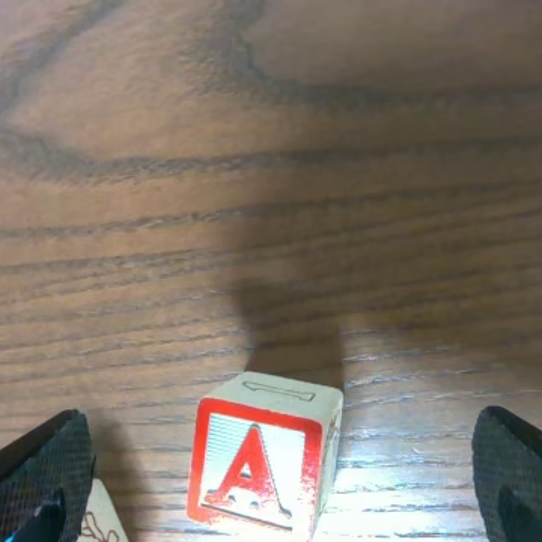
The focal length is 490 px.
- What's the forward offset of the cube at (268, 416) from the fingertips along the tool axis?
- 0.9 centimeters
